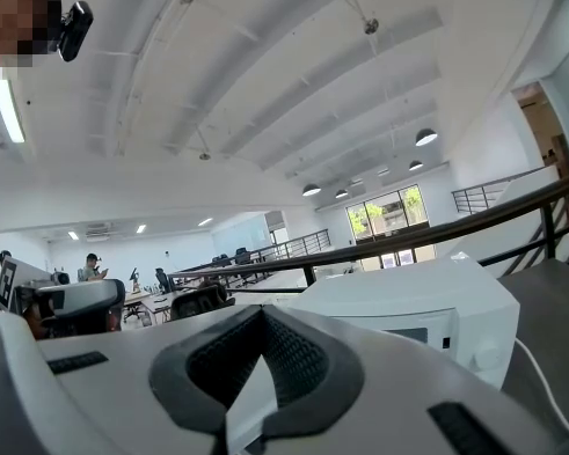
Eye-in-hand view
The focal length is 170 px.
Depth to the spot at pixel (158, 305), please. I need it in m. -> 1.75 metres
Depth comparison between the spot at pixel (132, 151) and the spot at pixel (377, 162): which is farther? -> the spot at pixel (377, 162)
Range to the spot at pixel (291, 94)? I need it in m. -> 3.05 metres
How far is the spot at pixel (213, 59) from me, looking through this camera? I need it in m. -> 1.74 metres
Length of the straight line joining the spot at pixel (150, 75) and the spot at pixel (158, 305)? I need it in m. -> 2.92 metres
